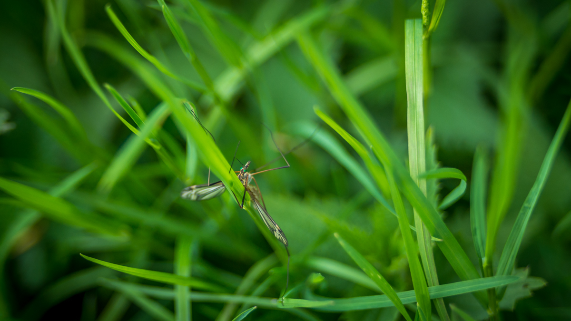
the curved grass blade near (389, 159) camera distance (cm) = 10.4
